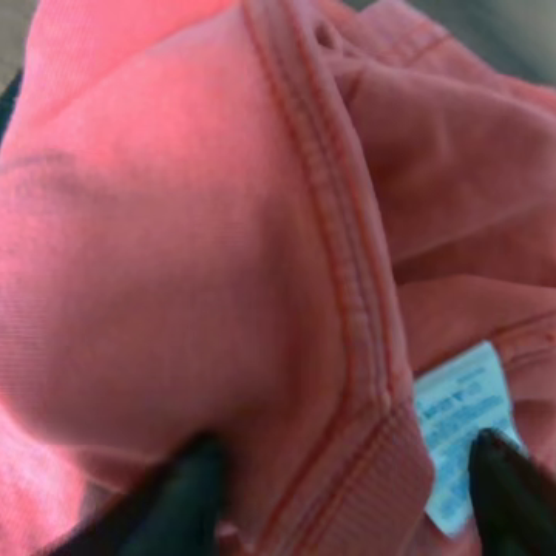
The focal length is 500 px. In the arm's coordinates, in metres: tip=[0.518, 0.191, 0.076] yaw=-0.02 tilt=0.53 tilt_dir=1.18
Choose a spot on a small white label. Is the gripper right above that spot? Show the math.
Small white label: at (461, 391)
Where the gripper would land: (295, 380)
Offset right in the image: about 0.033 m
Offset up in the image: about 0.008 m, ignoring height (the point only appears below the landing spot because of the viewpoint)
Image right, in the arm's axes = (cos(yaw), sin(yaw)) = (cos(-0.02), sin(-0.02)) = (1.000, -0.020)
Image up, in the arm's axes = (-sin(yaw), cos(yaw)) = (0.020, 1.000)
Move = offset right * image right + offset up * image up = 0.033 * (1.000, -0.020) + 0.008 * (0.020, 1.000) = (0.033, 0.007) m
Goal = tip + move = (0.518, 0.191) + (0.033, 0.007) = (0.551, 0.198) m
Distance to move = sqrt(0.033^2 + 0.007^2) = 0.034 m
Lined up (within 0.02 m)? 0.034 >= 0.02, so no
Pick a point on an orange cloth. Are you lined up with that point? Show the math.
Orange cloth: at (221, 195)
Where the gripper would land: (295, 380)
Offset right in the image: about -0.023 m
Offset up in the image: about 0.049 m
Image right, in the arm's axes = (cos(yaw), sin(yaw)) = (cos(-0.02), sin(-0.02)) = (1.000, -0.020)
Image up, in the arm's axes = (-sin(yaw), cos(yaw)) = (0.020, 1.000)
Move = offset right * image right + offset up * image up = -0.023 * (1.000, -0.020) + 0.049 * (0.020, 1.000) = (-0.022, 0.049) m
Goal = tip + move = (0.518, 0.191) + (-0.022, 0.049) = (0.496, 0.240) m
Distance to move = sqrt((-0.022)^2 + 0.049^2) = 0.054 m
Lined up (within 0.02 m)? 0.054 >= 0.02, so no
